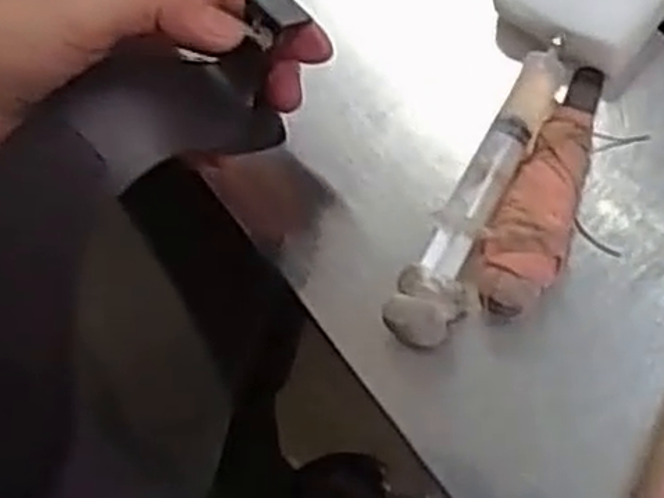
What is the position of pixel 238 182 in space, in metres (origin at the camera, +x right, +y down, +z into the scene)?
(-0.041, -0.030, 0.458)

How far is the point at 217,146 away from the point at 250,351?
0.395m

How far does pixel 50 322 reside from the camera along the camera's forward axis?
1.220 ft

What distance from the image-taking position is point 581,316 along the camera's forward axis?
38.8cm

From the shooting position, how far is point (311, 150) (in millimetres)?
433

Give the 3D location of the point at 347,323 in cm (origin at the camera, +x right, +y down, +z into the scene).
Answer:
(0.7, 3.0, 40.9)

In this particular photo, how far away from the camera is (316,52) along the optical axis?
36.9cm

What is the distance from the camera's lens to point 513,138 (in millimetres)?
394

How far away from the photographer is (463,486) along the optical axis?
0.378 m

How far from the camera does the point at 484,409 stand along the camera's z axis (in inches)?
15.06

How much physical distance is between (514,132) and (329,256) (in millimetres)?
94

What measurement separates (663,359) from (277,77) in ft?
0.601

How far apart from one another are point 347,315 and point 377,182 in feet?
0.190

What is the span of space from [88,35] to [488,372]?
0.628 feet

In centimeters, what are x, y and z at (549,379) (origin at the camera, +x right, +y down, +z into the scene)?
(8.5, 5.1, 38.1)

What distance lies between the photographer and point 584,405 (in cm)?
37.4

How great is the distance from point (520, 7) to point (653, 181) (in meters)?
0.092

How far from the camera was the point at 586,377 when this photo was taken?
14.88 inches
